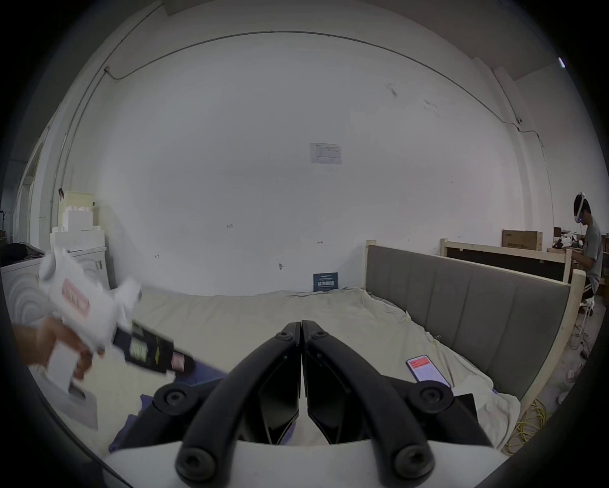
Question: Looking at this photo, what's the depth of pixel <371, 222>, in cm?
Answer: 124.6 cm.

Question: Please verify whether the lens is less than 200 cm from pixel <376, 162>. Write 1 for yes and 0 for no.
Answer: 1

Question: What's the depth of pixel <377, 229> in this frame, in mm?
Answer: About 1255 mm from the camera.

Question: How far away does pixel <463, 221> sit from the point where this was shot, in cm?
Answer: Estimated at 136.6 cm.

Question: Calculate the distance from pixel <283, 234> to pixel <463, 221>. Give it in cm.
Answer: Roughly 178.8 cm.

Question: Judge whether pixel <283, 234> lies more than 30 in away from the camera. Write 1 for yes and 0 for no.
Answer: 1

